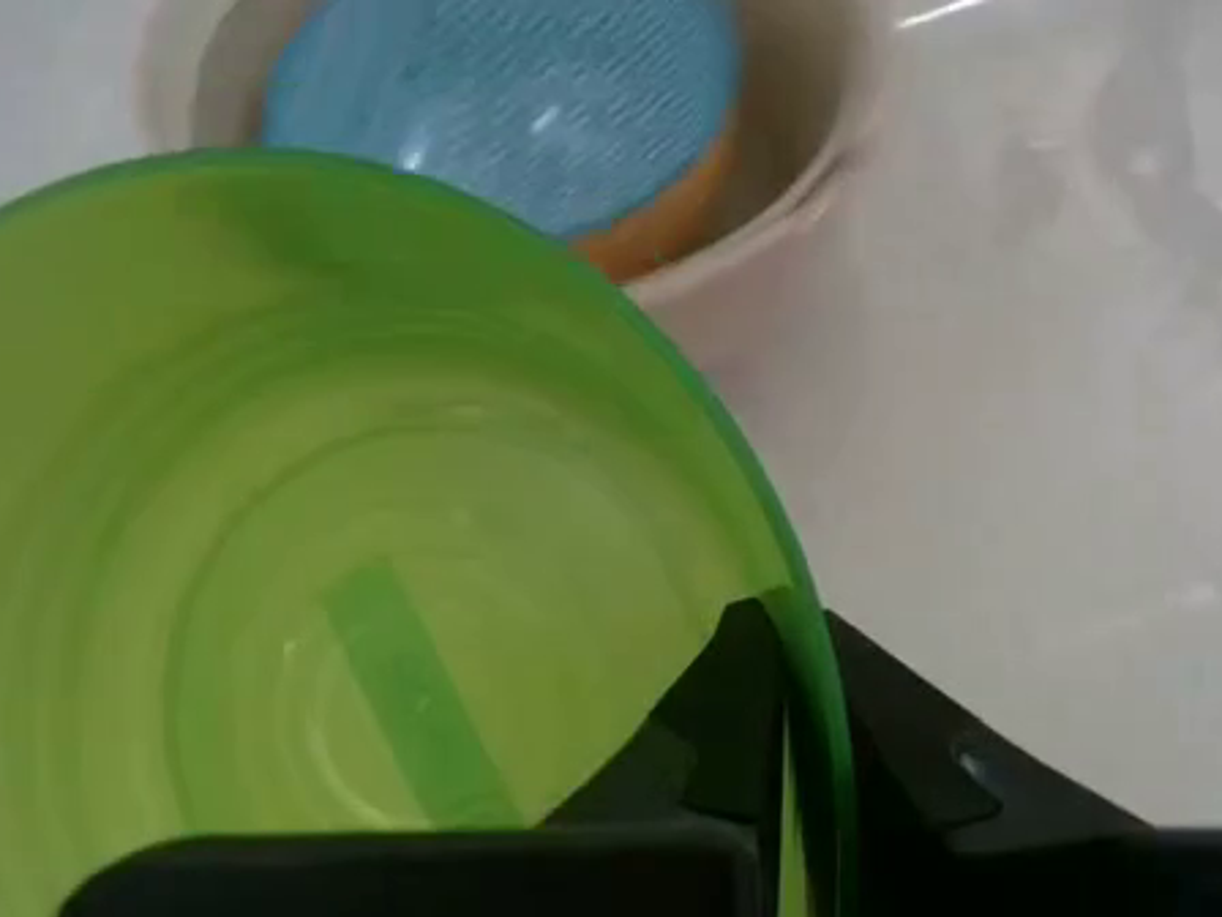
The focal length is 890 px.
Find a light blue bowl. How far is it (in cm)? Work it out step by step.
Pixel: (549, 105)
Edges: (265, 120), (726, 120)
Apparent size = 726 - 265 = 461 px
Actual size ≈ 11.7 cm
Depth = focal length * actual size / apparent size = 890 * 11.7 / 461 = 22.6 cm
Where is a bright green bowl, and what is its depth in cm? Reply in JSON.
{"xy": [306, 522], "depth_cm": 14.6}
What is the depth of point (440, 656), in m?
0.145
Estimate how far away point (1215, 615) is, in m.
0.249
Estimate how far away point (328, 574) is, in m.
0.147
